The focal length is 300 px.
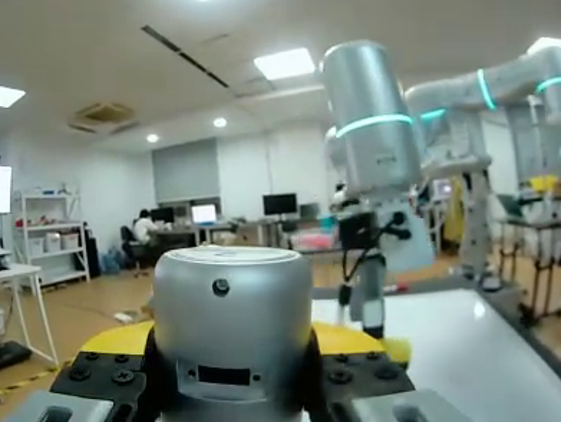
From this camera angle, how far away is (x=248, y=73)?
3.41 m

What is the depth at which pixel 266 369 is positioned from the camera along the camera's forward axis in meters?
0.07

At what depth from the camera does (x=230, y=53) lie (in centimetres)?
285.0

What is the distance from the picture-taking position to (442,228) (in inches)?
168.40

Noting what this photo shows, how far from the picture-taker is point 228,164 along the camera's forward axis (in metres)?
5.57

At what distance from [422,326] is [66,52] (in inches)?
125.61

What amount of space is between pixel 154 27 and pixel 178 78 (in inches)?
43.28

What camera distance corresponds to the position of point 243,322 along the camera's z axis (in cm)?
7.4

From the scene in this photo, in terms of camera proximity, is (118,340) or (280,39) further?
(280,39)

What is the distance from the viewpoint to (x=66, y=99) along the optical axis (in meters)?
2.96

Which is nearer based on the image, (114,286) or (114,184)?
(114,286)

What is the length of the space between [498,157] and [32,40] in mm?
6030

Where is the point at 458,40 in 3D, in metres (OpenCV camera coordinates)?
(2.135, -1.876, 2.664)

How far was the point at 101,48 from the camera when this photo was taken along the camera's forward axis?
2170mm

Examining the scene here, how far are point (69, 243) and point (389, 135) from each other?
503.8 centimetres

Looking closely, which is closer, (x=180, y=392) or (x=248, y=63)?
(x=180, y=392)

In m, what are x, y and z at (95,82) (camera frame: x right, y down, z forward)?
(-2.081, -1.472, 2.781)
